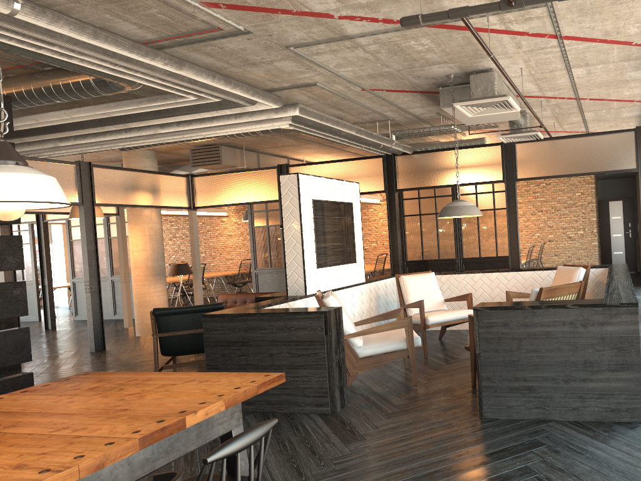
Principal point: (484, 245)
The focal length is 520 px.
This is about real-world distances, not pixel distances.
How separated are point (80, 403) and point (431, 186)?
643 centimetres

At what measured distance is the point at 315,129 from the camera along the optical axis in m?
6.26

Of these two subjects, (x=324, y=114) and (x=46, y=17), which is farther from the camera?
(x=324, y=114)

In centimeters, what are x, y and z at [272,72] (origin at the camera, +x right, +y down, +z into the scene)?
(-215, -174, 523)

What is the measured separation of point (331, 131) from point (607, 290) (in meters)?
3.93

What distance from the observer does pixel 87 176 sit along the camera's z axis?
757 centimetres

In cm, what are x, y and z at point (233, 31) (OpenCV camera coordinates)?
(-202, -172, 417)

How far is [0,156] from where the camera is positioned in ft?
5.75

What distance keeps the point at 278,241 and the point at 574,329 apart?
810 centimetres

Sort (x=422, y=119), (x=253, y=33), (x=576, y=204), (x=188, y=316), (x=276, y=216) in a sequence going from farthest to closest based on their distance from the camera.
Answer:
1. (x=576, y=204)
2. (x=276, y=216)
3. (x=422, y=119)
4. (x=188, y=316)
5. (x=253, y=33)

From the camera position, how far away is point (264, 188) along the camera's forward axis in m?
9.03

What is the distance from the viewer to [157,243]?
8803 millimetres

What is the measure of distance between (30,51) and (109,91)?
35.9 inches

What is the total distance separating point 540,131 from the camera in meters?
9.23

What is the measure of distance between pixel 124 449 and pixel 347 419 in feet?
8.23

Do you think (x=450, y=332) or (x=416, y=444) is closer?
(x=416, y=444)

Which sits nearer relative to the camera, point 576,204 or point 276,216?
point 276,216

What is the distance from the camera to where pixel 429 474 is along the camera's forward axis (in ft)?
9.80

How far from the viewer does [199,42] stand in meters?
4.32

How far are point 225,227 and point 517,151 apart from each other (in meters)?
10.6

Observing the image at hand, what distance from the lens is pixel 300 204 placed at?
5.46 m

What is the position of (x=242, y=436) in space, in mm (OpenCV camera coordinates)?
(-832, 653, 1786)

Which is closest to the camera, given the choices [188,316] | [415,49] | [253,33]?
[253,33]
